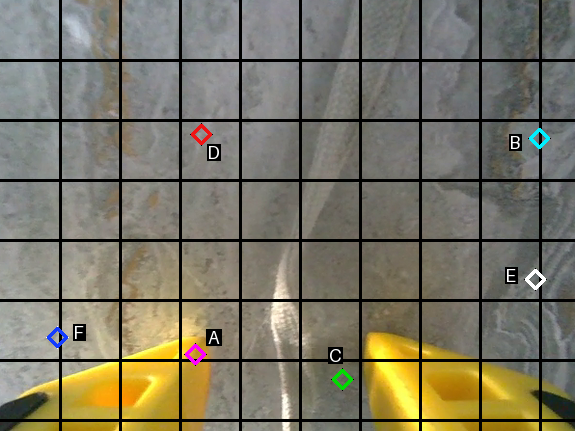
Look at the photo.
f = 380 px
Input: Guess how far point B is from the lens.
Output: 7.2 centimetres
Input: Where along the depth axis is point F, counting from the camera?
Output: 10.1 centimetres
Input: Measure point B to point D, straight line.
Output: 6.7 centimetres
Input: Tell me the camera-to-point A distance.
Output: 8.1 centimetres
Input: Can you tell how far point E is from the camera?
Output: 8.3 centimetres
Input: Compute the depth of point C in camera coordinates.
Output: 9.8 centimetres
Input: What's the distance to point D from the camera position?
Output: 7.8 centimetres
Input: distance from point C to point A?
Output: 4.0 centimetres
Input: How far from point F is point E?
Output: 12.0 centimetres
